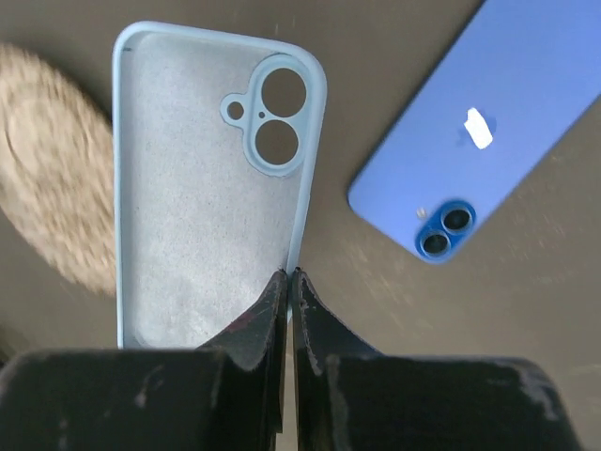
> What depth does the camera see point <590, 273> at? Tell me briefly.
Estimated at 20.6 cm.
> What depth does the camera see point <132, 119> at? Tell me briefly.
Estimated at 14.2 cm.
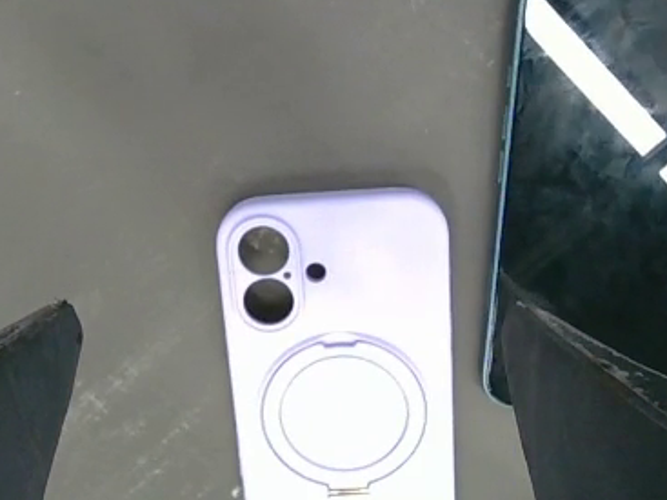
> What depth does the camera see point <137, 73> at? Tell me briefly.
Estimated at 22.4 cm.
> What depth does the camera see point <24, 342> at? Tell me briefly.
Estimated at 11.9 cm.
